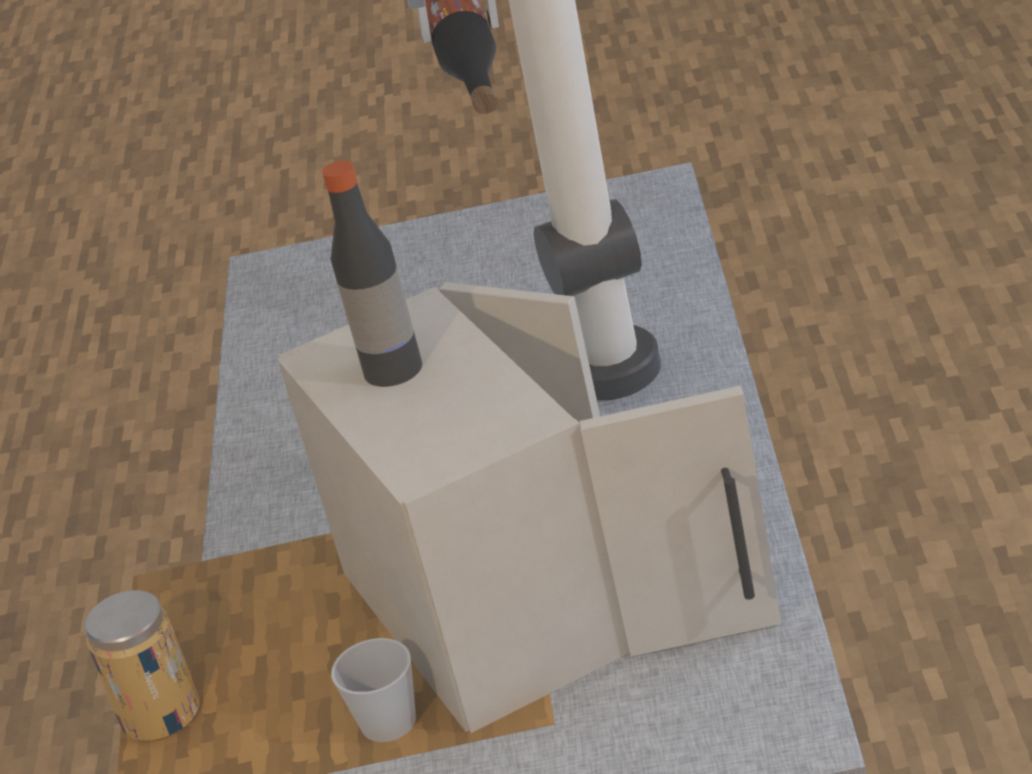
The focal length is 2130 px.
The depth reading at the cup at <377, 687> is 2.14 metres.
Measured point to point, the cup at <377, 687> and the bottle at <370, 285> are 0.41 metres apart.
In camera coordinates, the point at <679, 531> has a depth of 2.06 metres.
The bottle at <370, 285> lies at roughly 2.03 metres from the camera.
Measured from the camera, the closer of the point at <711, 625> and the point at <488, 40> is the point at <711, 625>.
